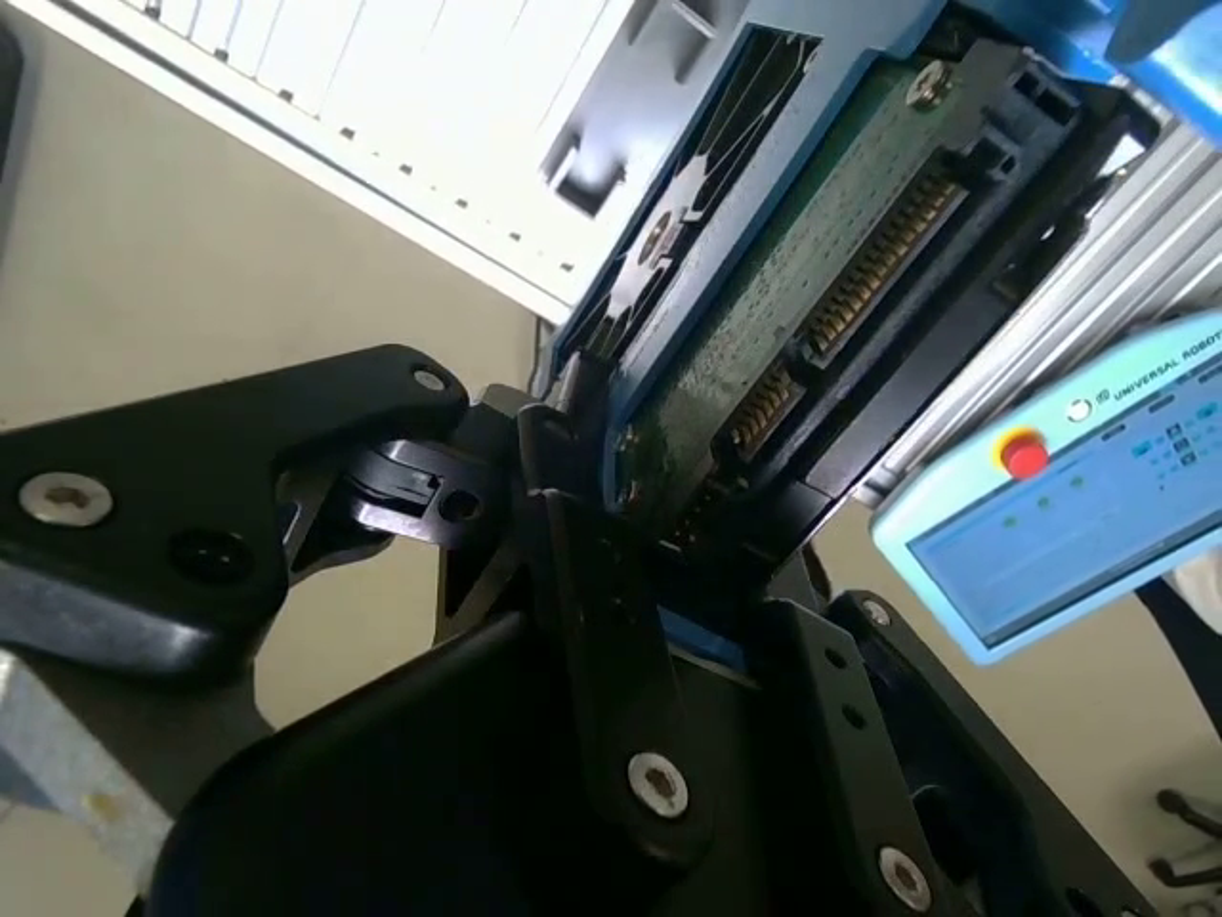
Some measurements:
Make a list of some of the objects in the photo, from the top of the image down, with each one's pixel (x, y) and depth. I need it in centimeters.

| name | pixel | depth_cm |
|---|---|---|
| white slatted panel | [451, 109] | 46.9 |
| aluminum profile | [1150, 253] | 50.8 |

